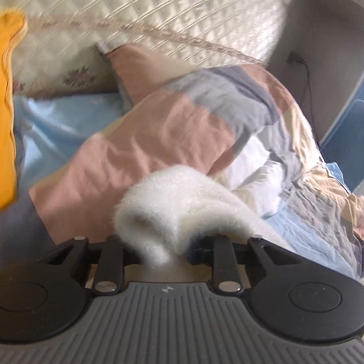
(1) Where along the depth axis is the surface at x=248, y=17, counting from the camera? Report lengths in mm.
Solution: 519 mm
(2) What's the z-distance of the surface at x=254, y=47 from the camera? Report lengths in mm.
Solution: 656 mm
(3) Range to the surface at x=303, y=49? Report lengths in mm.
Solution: 937 mm
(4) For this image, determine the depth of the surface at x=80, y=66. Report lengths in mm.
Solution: 344 mm
